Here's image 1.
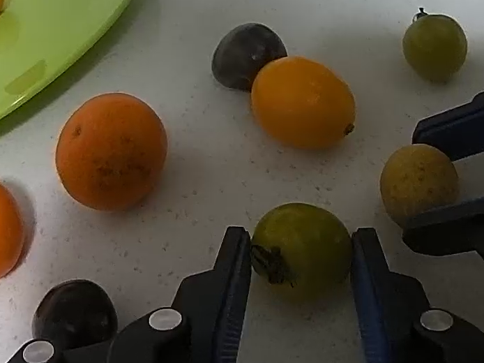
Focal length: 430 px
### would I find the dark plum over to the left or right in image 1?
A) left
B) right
A

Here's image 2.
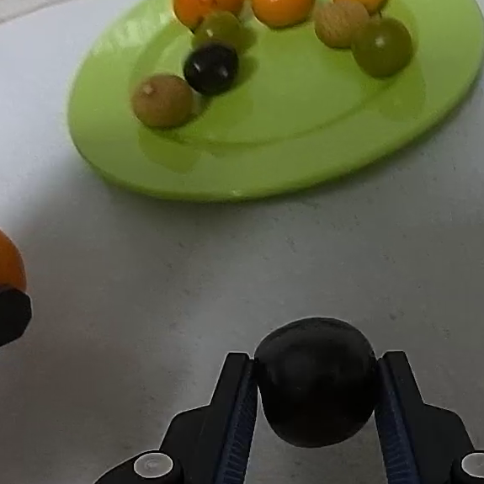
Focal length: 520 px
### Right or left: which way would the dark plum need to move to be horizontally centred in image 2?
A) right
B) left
B

